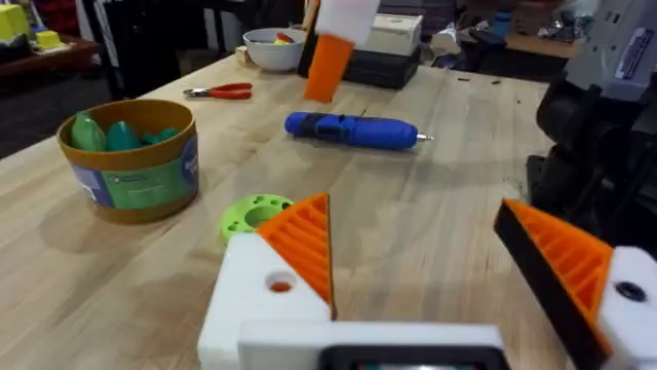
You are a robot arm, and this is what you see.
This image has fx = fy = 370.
(1) Grasp planning: width of the screwdriver? Reply in plain English.
Solution: The width of the screwdriver is 0.045 m.
(2) The screwdriver, length end to end? Reply in plain English.
Solution: Judging from the image, the screwdriver is about 0.210 m long.
(3) Pick the nearer of the screwdriver and the can. Reply in plain English.
Solution: Between the can and the screwdriver, the nearer to the camera turns out to be the can.
